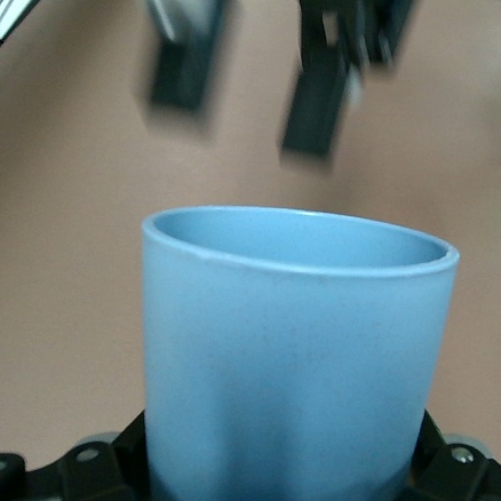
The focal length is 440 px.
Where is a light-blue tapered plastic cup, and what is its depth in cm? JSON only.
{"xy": [295, 323], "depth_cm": 8.2}
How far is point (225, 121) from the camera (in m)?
0.702
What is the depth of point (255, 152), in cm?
68.6
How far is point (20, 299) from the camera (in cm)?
48.2
